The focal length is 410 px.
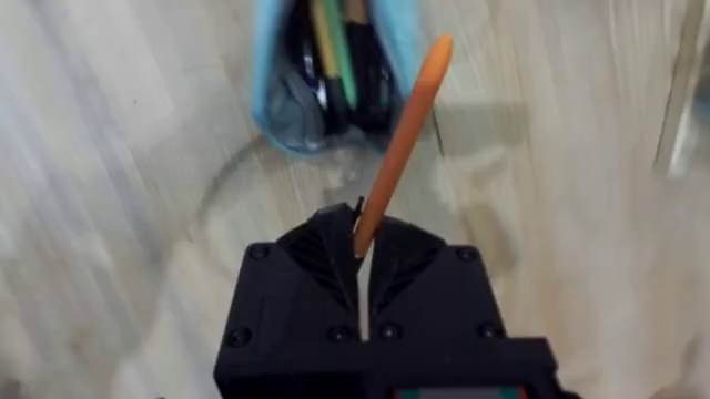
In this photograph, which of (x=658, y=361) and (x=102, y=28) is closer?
(x=102, y=28)

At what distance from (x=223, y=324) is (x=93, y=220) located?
131 millimetres

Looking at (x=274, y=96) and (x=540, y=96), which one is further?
(x=540, y=96)

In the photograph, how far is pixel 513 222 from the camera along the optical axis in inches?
12.74

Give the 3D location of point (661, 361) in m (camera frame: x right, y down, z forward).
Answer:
(0.264, 0.148, 0.355)

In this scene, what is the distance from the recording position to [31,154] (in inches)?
12.06

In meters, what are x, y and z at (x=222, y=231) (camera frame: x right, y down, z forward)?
(-0.109, 0.030, 0.322)

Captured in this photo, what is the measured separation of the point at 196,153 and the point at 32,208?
5.42 inches

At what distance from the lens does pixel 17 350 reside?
33.9 cm

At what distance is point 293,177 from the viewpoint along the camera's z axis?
31.3 cm

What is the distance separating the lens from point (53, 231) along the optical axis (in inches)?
12.56

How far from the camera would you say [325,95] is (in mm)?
260

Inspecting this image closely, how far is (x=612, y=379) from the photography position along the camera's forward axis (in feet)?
1.17

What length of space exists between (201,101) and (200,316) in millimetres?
175

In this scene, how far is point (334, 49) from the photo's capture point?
25.6 centimetres

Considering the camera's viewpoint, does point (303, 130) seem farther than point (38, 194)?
No

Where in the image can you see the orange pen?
(405,132)

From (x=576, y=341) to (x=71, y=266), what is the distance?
0.42 metres
